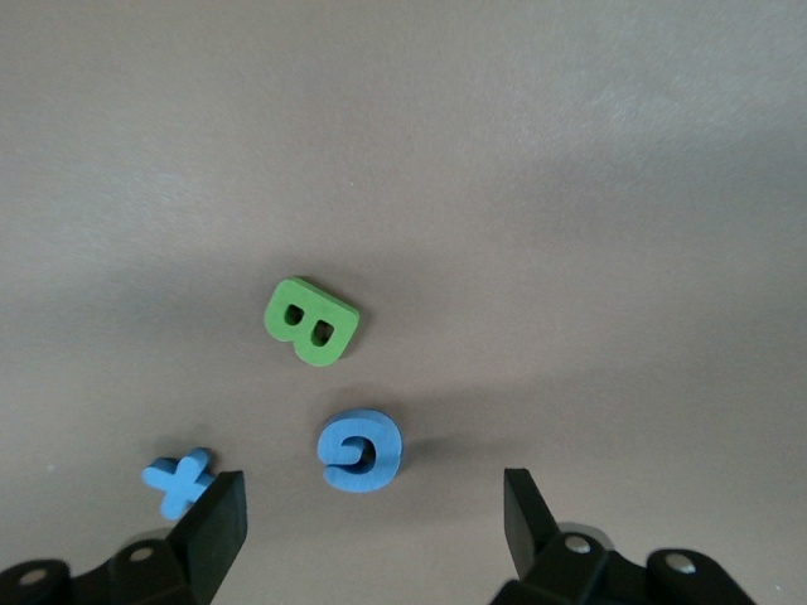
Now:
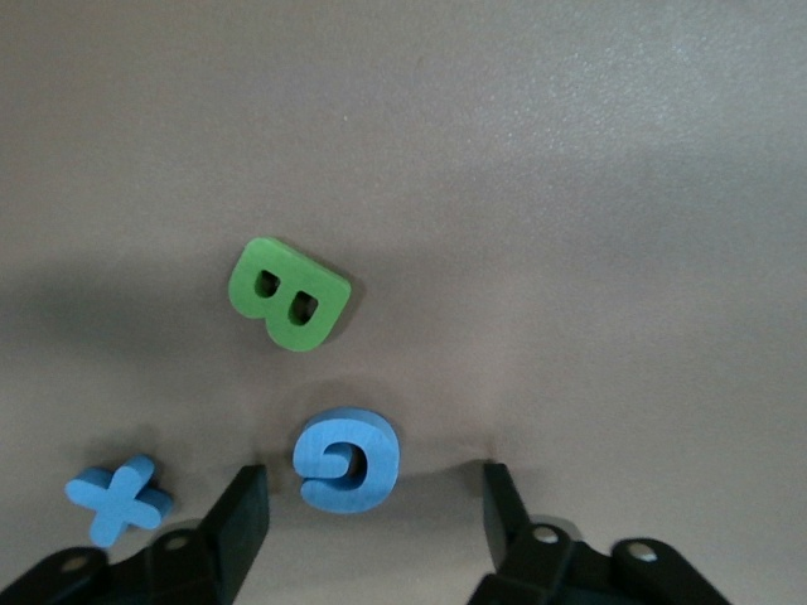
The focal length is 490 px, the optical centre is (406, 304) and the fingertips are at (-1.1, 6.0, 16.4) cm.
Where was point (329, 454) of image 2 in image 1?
[346, 445]
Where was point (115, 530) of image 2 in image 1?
[179, 506]
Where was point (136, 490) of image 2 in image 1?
[196, 476]
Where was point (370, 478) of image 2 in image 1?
[378, 464]
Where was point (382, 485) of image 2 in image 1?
[388, 470]
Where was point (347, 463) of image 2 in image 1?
[360, 452]
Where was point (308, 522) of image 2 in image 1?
[329, 499]
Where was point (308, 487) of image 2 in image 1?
[329, 471]
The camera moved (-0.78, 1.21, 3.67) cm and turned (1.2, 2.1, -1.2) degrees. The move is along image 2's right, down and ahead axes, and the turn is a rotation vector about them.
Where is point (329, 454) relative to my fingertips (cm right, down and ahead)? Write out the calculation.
Same point in image 1: (346, 445)
Lens distortion: small
Corrected for the turn = (346, 445) rotated by (-1.2, -2.1, 1.2) degrees = (324, 455)
Shift in x = 324 - 329 = -5 px, too small to triangulate
Depth: about 14.4 cm
Right of the camera = (x - centre x) * depth / focal length = (329 - 406) * 14.4 / 490 = -2.3 cm
Down from the camera = (y - centre y) * depth / focal length = (454 - 304) * 14.4 / 490 = 4.4 cm
Offset = (right, down, depth) - fingertips = (-2.3, 4.4, 14.4) - (-1.1, 6.0, 16.4) = (-1.2, -1.6, -2.0) cm
Between the fingers? maybe
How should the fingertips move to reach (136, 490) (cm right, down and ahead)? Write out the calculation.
Same point in image 1: (196, 476)
Lens distortion: small
Corrected for the turn = (196, 476) rotated by (-1.2, -2.1, 1.2) degrees = (169, 486)
Shift in x = 169 - 136 = 33 px
Pixels from centre = 169 - 406 = -237 px
Depth = (focal length * move right - pixels from centre * move ahead) / shift = (490 * (-0.78) - (-237) * 3.67) / 33 = (-382.2 - (-869.79)) / 33 = 487.59 / 33 = 14.8 cm
Right of the camera: about -8.3 cm
Down from the camera: about 5.7 cm
Offset = (right, down, depth) - fingertips = (-8.3, 5.7, 14.8) - (-1.1, 6.0, 16.4) = (-7.2, -0.3, -1.6) cm
Between the fingers? no
